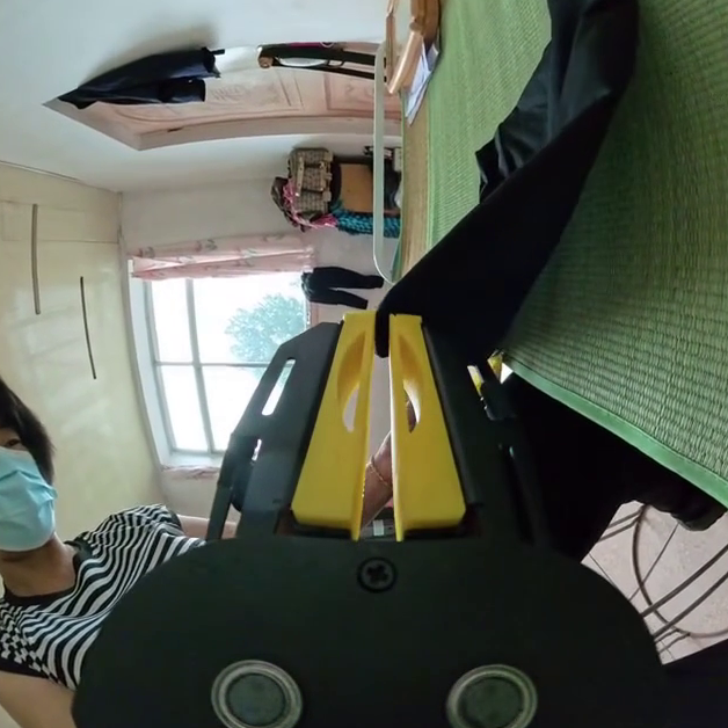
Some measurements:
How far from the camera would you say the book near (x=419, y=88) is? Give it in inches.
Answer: The depth is 36.0 inches.
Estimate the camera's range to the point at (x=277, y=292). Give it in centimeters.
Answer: The point at (x=277, y=292) sits about 439.3 centimeters away.
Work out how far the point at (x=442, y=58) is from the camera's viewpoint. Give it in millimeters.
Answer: The depth is 707 millimeters.
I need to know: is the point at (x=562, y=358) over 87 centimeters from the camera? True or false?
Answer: False
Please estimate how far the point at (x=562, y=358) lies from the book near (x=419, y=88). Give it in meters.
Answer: Approximately 1.133 meters.
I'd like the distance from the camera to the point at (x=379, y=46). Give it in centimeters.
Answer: Roughly 115.5 centimeters from the viewpoint.
